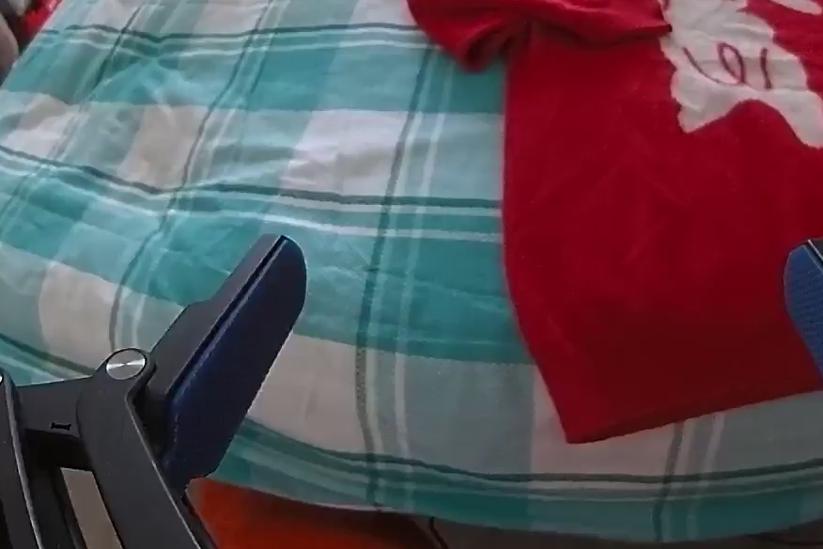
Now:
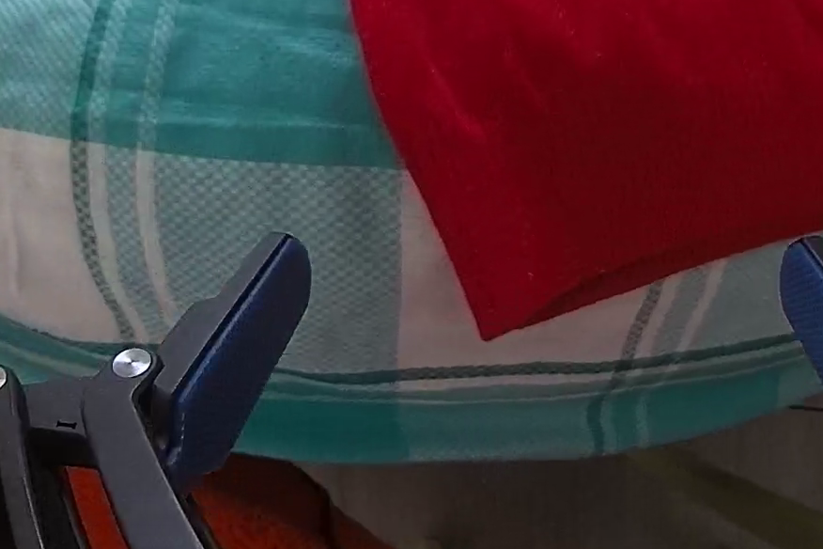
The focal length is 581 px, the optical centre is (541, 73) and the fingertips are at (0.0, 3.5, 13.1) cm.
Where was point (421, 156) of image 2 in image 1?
[543, 359]
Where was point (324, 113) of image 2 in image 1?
[496, 338]
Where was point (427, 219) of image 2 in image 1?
[547, 389]
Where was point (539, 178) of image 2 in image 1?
[603, 370]
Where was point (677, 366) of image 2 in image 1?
[707, 482]
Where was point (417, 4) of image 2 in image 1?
[543, 285]
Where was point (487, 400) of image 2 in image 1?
[584, 498]
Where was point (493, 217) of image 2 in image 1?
[578, 388]
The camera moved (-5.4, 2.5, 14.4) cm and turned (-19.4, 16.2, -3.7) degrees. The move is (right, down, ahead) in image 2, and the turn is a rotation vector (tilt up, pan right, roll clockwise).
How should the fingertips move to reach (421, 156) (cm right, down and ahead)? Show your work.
Same point in image 1: (543, 359)
Lens distortion: large, but it mostly cancels out here
Without the rotation = (543, 359) rotated by (19.4, -16.2, 3.7) degrees = (370, 143)
Shift in x = 370 − 421 = -51 px
Pixels from centre = 370 − 541 = -171 px
Depth = (focal length × move right − pixels from centre × move ahead) ÷ shift = (581 × (-5.4) − (-171) × 14.4) ÷ (-51) = (-3137.4 − (-2462.4)) ÷ (-51) = -675 ÷ (-51) = 13.2 cm
Right of the camera = (x − centre x) × depth ÷ focal length = (421 − 541) × 13.2 ÷ 581 = -2.7 cm
Down from the camera = (y − centre y) × depth ÷ focal length = (156 − 73) × 13.2 ÷ 581 = 1.9 cm
Offset = (right, down, depth) − fingertips = (-2.7, 1.9, 13.2) − (0.0, 3.5, 13.1) = (-2.7, -1.6, 0.1) cm
Between the fingers? maybe
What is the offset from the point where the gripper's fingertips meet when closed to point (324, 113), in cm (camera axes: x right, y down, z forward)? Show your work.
Same point in image 1: (496, 338)
Lens distortion: too large to triangulate
Depth by eye ≈ 14.2 cm
Right of the camera ≈ -5.6 cm
Down from the camera ≈ 1.0 cm
Offset = (right, down, depth) − fingertips = (-5.6, 1.0, 14.2) − (0.0, 3.5, 13.1) = (-5.6, -2.5, 1.1) cm
Between the fingers? no
